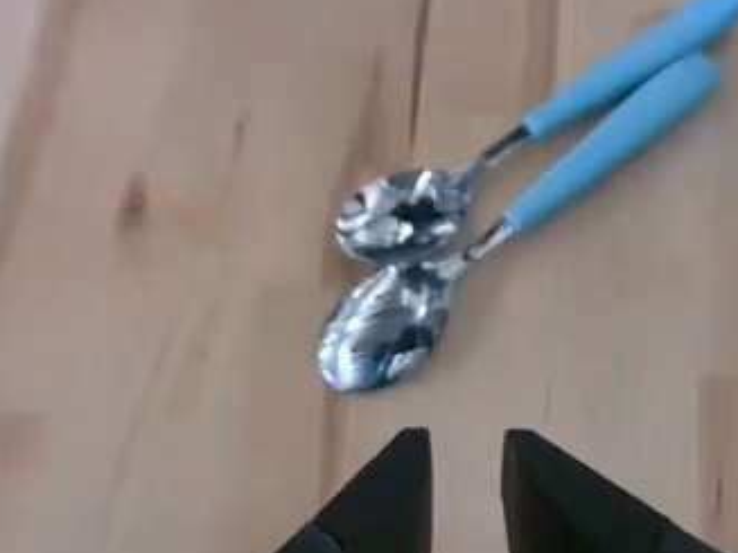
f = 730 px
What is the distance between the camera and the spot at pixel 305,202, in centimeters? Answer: Roughly 22.6 cm from the viewpoint.
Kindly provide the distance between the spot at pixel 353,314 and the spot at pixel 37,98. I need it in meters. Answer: Around 0.131 m, point to point.
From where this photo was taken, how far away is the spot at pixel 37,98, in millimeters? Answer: Roughly 247 mm from the viewpoint.
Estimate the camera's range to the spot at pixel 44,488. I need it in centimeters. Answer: It's about 19.8 cm away.
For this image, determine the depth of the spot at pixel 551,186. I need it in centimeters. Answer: It's roughly 21.4 cm from the lens.
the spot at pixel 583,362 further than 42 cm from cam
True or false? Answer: False.
